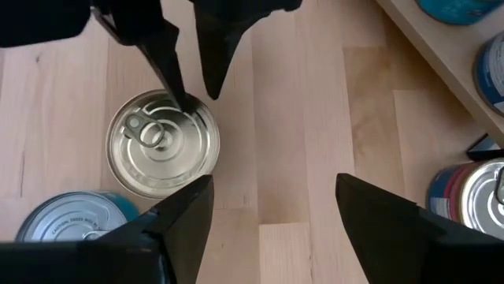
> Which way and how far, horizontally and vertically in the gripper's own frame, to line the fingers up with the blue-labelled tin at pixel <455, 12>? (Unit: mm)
You'd move 157 mm to the right and 81 mm up.
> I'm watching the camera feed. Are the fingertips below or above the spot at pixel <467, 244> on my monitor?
In the image, the fingertips are above the spot at pixel <467, 244>.
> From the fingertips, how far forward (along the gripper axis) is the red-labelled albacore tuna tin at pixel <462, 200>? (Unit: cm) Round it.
About 8 cm, forward only.
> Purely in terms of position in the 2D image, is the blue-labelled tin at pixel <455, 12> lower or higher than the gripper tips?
The blue-labelled tin at pixel <455, 12> is higher in the 2D image.
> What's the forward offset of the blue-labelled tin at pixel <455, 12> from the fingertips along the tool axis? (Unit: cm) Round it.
14 cm in the pointing direction.
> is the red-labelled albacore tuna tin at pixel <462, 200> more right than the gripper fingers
yes
